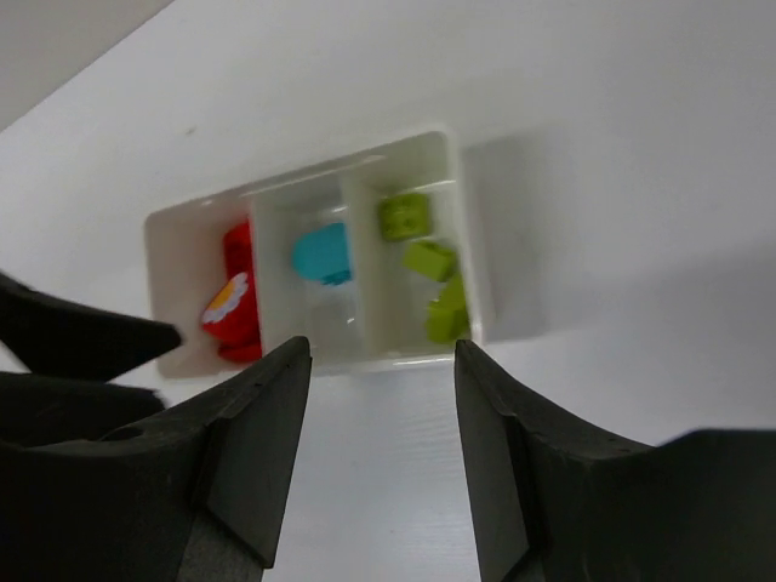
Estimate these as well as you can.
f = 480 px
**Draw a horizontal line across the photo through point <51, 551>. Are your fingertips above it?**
Yes.

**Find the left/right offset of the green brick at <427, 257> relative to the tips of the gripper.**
Close to 25 mm right.

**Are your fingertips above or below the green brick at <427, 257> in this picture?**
The fingertips appear below the green brick at <427, 257> in the picture.

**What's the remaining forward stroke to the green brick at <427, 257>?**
154 mm in the pointing direction.

